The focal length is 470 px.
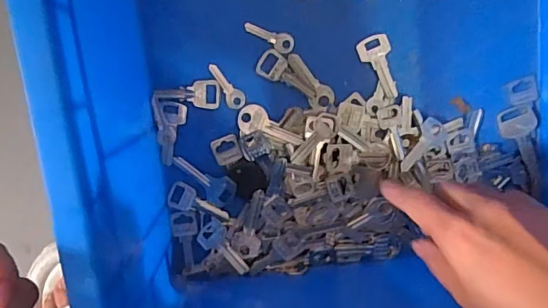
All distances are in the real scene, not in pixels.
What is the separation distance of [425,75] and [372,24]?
57 millimetres

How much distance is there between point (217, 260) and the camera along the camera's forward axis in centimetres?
37.7

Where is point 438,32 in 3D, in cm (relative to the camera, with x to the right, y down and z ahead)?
(12.5, -9.2, 35.7)

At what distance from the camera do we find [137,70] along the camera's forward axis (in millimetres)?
345

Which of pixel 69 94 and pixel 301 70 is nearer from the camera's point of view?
pixel 69 94

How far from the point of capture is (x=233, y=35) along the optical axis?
35.1cm

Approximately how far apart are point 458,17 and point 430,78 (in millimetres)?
49

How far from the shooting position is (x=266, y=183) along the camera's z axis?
0.363m

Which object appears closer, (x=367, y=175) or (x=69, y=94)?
(x=69, y=94)

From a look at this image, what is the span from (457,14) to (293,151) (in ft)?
0.528

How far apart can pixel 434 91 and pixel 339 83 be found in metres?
0.075

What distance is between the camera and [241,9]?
1.138ft

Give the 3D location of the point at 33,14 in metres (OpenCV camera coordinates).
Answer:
(-0.098, -0.057, 0.193)

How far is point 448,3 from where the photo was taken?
1.156 feet

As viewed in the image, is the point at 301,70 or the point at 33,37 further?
the point at 301,70

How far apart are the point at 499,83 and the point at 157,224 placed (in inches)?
10.99

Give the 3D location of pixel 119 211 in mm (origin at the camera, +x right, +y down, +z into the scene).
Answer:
(-84, 32, 258)

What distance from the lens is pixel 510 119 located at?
14.52 inches

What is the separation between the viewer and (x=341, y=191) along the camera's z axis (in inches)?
14.34

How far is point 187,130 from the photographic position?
0.363 metres

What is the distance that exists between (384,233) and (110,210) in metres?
0.219
